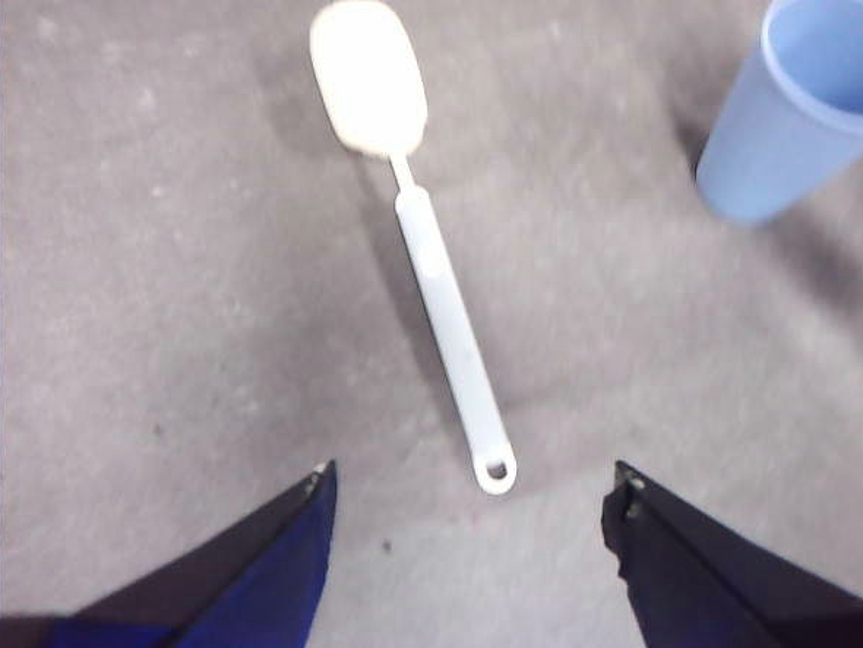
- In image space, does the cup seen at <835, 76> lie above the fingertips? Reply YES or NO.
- YES.
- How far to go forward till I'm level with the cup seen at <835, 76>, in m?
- Approximately 0.262 m.
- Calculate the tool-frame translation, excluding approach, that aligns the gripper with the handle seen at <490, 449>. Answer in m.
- 0.008 m right / 0.088 m down.
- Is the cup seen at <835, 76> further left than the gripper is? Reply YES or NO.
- NO.
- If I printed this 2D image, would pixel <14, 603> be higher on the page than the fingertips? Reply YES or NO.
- NO.
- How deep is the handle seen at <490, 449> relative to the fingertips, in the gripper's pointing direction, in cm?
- Approximately 17.5 cm.
